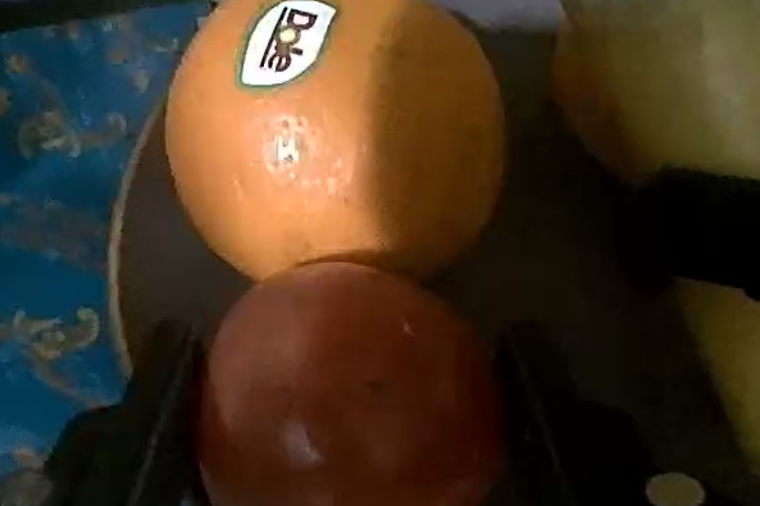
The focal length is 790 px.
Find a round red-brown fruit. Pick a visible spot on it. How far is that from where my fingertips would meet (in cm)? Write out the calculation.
Where the fingertips would meet: at (351, 348), depth: about 13.1 cm
Round red-brown fruit: at (350, 427), depth: about 9.6 cm
Forward = object depth - fingertip depth = 9.6 - 13.1 = -3.5 cm
Right of the fingertips: about 0.0 cm
Down from the fingertips: about 0.1 cm
Straight-line distance = sqrt(forward^2 + right^2 + down^2) = sqrt((-3.5)^2 + 0.0^2 + 0.1^2) = 3.5 cm
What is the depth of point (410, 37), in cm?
14.1
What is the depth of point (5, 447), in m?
0.14
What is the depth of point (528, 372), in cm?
10.2
